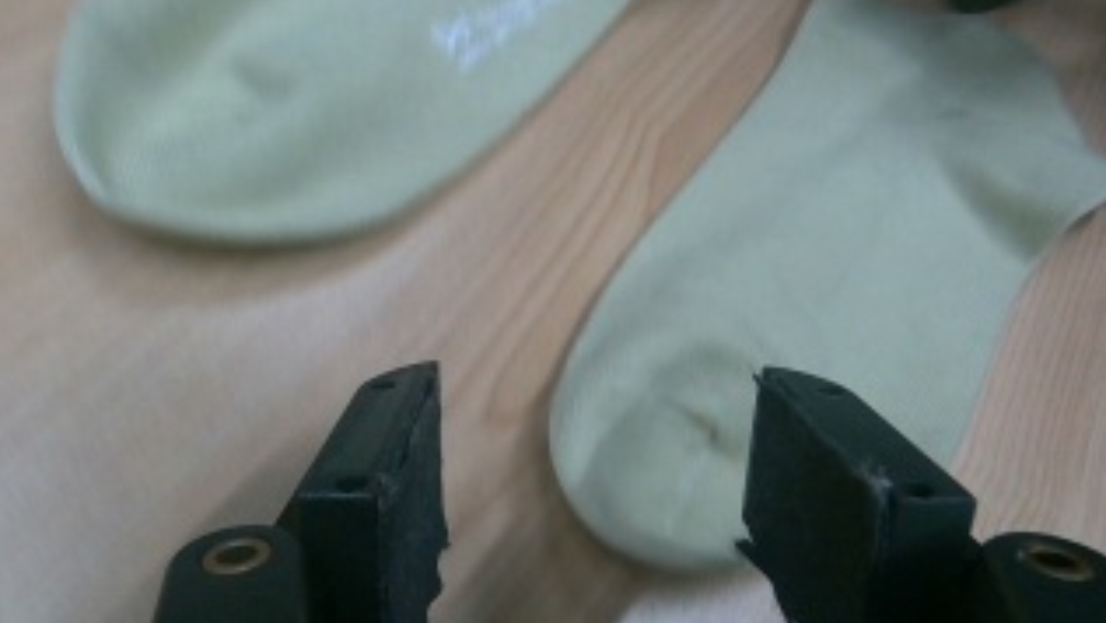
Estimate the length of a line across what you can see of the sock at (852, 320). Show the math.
Actual size ≈ 7.5 cm
Opposite edges: (679, 197), (970, 405)
Size in the image = √((970 − 679)² + (405 − 197)²) = 358 px
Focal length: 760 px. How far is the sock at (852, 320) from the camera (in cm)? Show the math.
Distance from the camera = focal length × actual size / size in the image = 760 × 7.5 / 358 = 15.9 cm
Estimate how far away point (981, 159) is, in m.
0.182
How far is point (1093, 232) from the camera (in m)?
0.196
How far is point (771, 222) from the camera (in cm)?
16.5
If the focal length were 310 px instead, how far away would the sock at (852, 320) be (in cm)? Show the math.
Distance from the camera = focal length × actual size / size in the image = 310 × 7.5 / 358 = 6.5 cm
